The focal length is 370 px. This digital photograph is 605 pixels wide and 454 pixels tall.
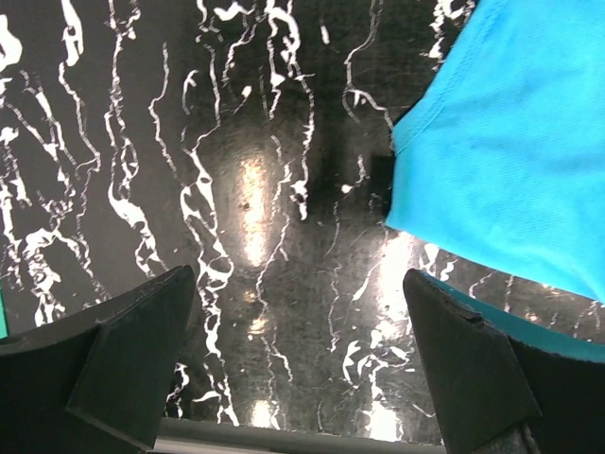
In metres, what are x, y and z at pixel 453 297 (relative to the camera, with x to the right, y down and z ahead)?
(0.044, 0.020, 0.109)

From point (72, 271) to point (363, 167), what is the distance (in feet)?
0.77

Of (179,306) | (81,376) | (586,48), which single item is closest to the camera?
(81,376)

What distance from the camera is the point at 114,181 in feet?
0.86

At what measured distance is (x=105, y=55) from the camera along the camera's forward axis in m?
0.24

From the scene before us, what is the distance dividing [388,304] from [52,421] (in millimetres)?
220

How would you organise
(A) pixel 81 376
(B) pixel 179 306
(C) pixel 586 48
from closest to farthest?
(A) pixel 81 376 → (B) pixel 179 306 → (C) pixel 586 48

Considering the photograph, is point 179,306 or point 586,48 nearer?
point 179,306

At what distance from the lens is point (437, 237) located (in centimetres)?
23.4

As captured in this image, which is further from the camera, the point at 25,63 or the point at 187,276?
the point at 25,63

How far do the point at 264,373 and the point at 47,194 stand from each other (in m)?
0.21

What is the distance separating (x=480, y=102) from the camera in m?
0.22

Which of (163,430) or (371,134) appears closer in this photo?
(371,134)

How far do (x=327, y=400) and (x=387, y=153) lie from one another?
0.624ft

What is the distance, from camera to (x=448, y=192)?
226 millimetres

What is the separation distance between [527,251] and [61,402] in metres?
0.24

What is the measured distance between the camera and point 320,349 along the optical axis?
0.27 m

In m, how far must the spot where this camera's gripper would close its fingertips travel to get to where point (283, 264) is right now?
0.11

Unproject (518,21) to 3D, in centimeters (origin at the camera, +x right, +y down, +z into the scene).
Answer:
(12.3, -12.0, 20.9)

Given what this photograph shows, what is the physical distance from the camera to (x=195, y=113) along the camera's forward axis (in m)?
0.24

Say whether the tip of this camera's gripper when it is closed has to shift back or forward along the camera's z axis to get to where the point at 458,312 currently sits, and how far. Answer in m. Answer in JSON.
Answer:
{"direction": "back", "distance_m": 0.050}

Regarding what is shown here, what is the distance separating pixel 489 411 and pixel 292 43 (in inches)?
8.64

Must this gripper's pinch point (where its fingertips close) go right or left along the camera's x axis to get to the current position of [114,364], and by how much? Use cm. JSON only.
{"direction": "left", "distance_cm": 4.3}

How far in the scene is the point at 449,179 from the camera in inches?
8.81

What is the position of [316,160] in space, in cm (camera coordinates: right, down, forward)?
(0.8, -4.6, 24.2)

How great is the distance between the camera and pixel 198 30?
0.762 ft

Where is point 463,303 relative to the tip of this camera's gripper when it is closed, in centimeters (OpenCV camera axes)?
(4.7, 0.1, -4.5)
